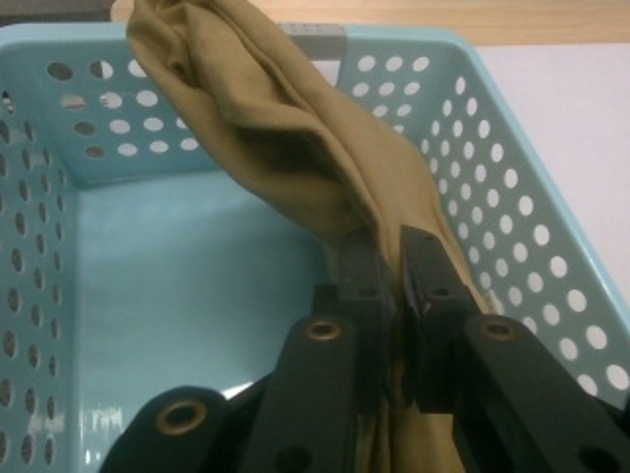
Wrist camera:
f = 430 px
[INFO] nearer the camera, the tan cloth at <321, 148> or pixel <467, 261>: The tan cloth at <321, 148>.
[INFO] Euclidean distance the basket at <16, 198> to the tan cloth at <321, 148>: 126 millimeters.
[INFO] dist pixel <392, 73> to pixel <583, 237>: 124 millimeters.
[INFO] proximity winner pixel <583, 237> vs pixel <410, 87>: Pixel <583, 237>.
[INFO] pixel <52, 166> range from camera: 201 millimeters.
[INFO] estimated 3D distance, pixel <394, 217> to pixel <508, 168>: 110 millimeters.
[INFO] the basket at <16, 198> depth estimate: 164 millimeters.
